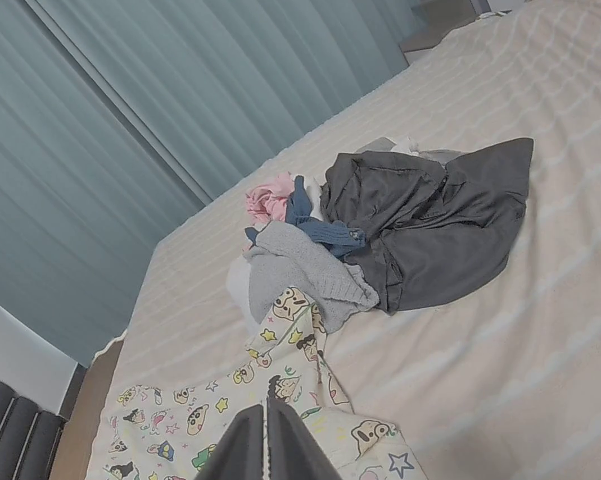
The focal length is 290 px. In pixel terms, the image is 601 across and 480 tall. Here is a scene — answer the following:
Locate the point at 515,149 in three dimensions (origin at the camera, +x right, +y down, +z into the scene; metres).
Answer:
(0.322, -0.135, 0.379)

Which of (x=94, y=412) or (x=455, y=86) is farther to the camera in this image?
(x=94, y=412)

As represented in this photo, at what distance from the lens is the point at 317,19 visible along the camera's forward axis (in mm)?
1241

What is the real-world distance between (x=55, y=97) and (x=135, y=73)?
1.406 ft

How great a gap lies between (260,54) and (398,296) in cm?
132.8

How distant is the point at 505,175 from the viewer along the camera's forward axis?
36.6cm

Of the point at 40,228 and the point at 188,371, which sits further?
the point at 40,228

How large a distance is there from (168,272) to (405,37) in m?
1.718

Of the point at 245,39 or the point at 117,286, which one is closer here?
the point at 245,39

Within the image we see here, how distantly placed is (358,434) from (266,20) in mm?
1548

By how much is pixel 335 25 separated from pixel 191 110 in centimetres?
83.2

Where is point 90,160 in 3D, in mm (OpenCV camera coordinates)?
(-1053, -423, 1221)

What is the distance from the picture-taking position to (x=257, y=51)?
1.238 meters

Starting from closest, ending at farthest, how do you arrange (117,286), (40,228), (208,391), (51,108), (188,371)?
(208,391)
(188,371)
(51,108)
(40,228)
(117,286)

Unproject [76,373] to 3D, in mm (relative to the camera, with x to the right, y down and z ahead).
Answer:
(-1639, 993, 1633)

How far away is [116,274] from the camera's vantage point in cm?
156.7

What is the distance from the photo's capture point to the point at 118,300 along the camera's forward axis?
5.427 feet

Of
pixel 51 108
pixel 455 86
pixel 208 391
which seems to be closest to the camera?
pixel 208 391

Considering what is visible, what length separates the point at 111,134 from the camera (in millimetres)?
1198

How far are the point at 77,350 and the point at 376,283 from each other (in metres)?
2.302

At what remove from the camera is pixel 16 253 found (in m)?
1.263

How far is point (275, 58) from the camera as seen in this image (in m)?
1.275

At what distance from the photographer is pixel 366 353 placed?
0.352m
